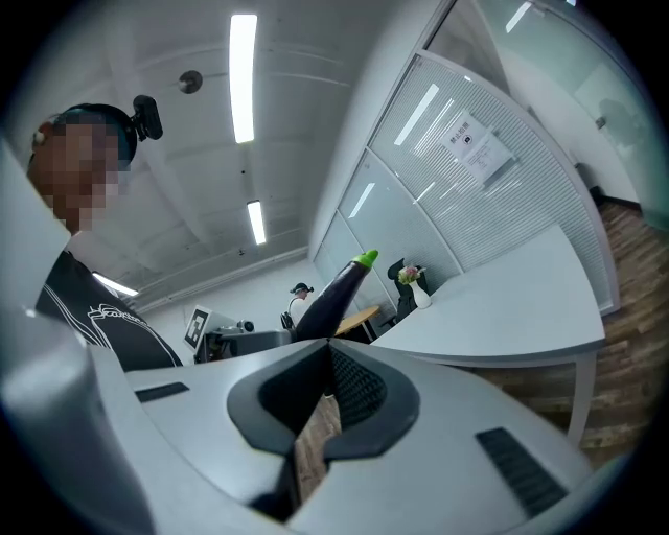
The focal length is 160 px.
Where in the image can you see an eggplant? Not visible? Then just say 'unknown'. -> (337, 293)
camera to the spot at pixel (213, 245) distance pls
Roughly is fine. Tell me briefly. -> 12 ft.
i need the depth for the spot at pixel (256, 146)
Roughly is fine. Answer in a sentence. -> The camera is 7 ft from the spot at pixel (256, 146).
